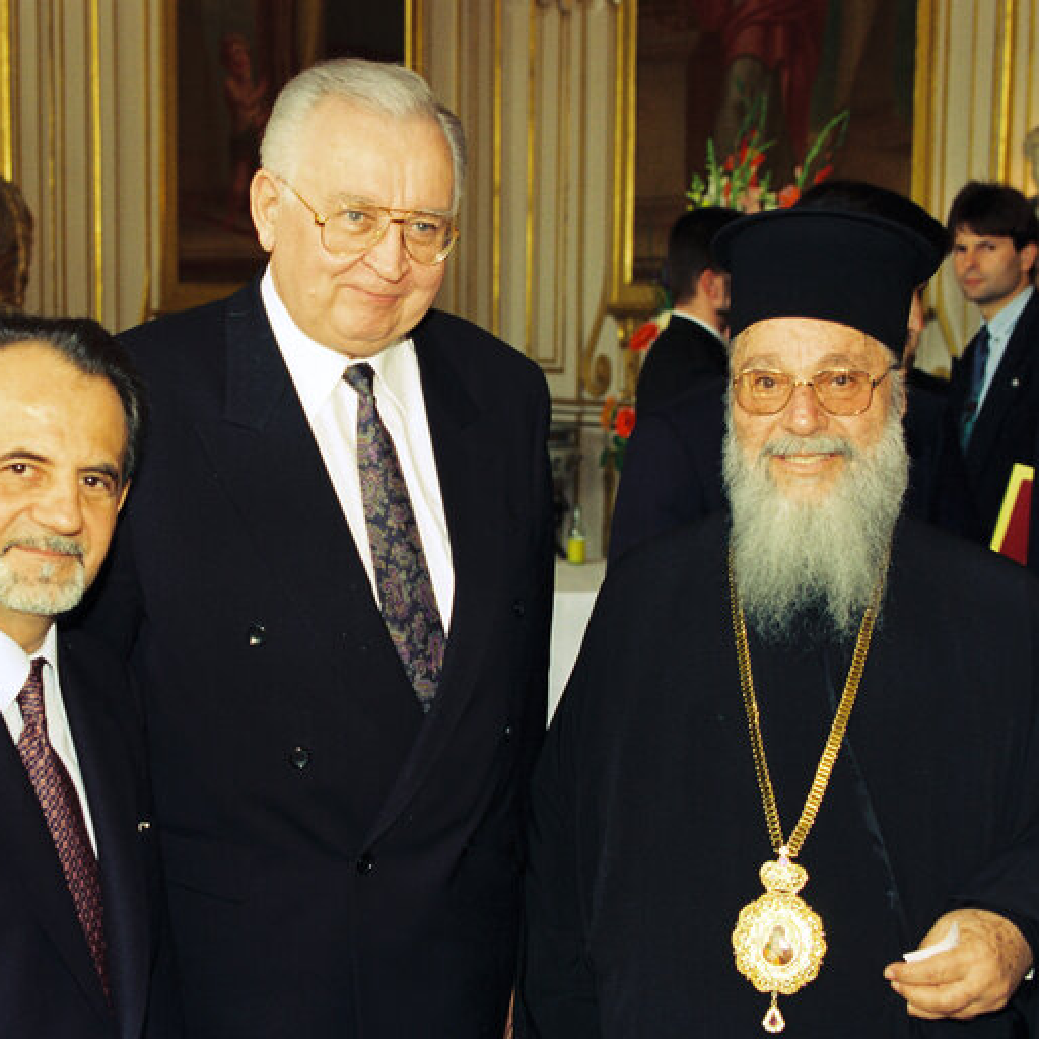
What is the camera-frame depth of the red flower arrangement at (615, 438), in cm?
589.8
